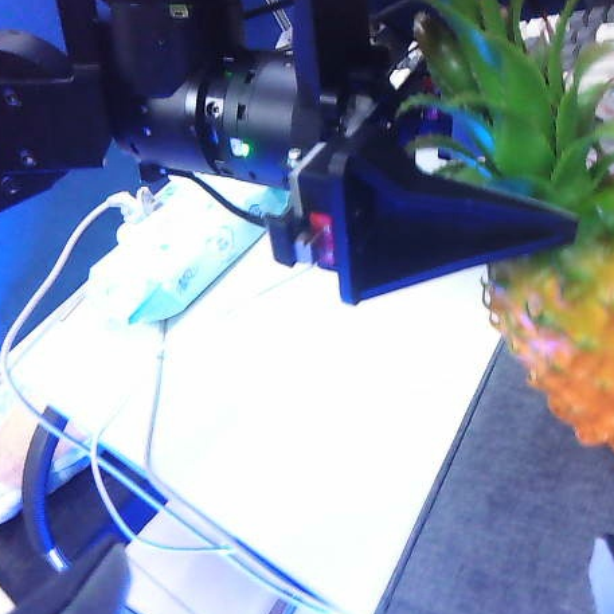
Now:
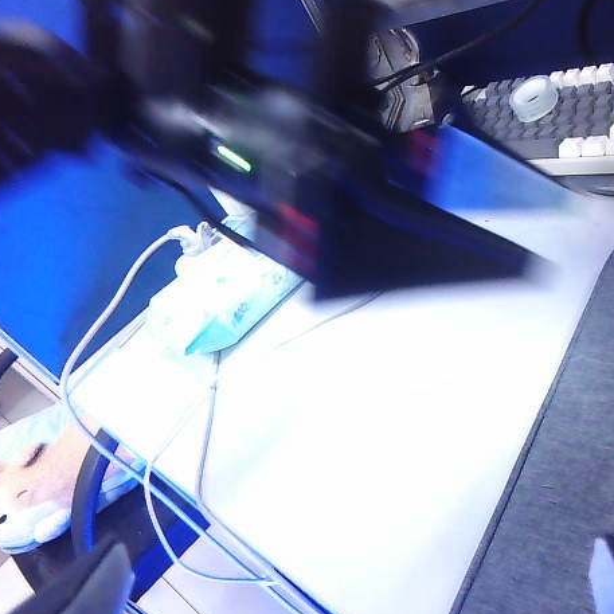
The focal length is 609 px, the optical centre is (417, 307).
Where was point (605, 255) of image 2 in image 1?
hidden
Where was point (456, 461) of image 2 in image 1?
[407, 414]
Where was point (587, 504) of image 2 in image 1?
[535, 445]
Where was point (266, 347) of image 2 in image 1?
[214, 313]
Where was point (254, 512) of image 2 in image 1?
[206, 476]
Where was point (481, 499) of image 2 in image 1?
[433, 448]
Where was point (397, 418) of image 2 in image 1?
[348, 376]
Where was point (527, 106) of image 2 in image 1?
hidden
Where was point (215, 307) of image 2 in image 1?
[159, 274]
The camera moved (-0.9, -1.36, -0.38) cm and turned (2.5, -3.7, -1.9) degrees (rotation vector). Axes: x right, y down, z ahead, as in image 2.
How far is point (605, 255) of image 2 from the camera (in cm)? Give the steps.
Match in image 1: hidden, so can't triangulate
Depth ≈ 50.1 cm
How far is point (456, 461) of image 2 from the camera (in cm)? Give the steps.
Match in image 1: (407, 414)
Lens distortion: small
Corrected for the turn = (407, 414) rotated by (-2.5, 3.7, 1.9) degrees = (442, 442)
Parallax in y = 442 − 461 = -19 px
Pixels from centre = 442 − 307 = 135 px
Depth = (focal length × move down − pixels from centre × move ahead) ÷ parallax = (609 × (-1.36) − 135 × (-0.38)) ÷ (-19) = (-828.24 − (-51.3)) ÷ (-19) = -776.94 ÷ (-19) = 40.9 cm
